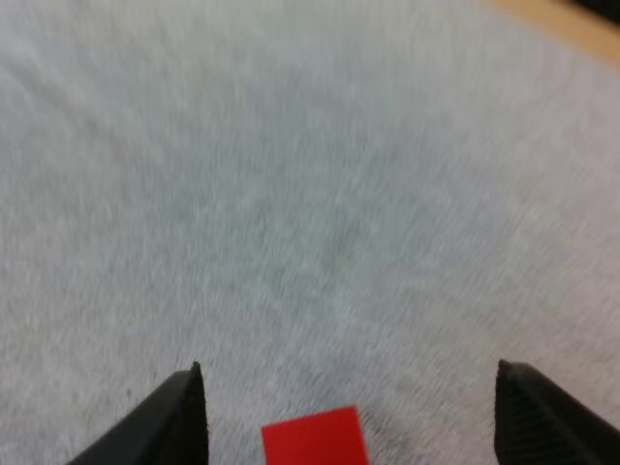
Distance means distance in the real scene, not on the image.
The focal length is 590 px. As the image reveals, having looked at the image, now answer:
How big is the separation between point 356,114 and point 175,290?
0.158 meters

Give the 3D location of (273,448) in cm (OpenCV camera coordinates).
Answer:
(-1.6, 7.7, 22.1)

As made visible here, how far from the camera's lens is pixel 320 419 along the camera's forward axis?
225 mm

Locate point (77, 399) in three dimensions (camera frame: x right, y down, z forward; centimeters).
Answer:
(-11.9, 7.9, 29.6)

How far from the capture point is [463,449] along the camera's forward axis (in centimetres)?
29.0

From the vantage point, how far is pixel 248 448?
28.8cm

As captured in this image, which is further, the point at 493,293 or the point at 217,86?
the point at 217,86

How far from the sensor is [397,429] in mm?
293

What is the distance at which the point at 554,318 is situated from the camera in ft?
1.051

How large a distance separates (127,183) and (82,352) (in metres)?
0.102

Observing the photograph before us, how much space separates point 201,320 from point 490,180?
0.189m

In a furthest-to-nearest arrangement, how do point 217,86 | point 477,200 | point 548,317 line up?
point 217,86, point 477,200, point 548,317

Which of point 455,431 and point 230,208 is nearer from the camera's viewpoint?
point 455,431

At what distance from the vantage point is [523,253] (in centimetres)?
33.7

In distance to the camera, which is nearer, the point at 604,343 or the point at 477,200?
the point at 604,343

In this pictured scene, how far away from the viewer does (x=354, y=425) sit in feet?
0.737

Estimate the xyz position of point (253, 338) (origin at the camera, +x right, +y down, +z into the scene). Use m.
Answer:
(-0.034, 0.051, 0.311)

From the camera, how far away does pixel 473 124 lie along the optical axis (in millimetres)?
375

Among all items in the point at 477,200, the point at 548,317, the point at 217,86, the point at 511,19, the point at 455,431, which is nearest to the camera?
the point at 455,431

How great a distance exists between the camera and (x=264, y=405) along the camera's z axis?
0.973ft

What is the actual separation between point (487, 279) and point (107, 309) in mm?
208

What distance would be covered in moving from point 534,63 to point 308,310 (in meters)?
0.230

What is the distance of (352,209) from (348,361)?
0.297ft
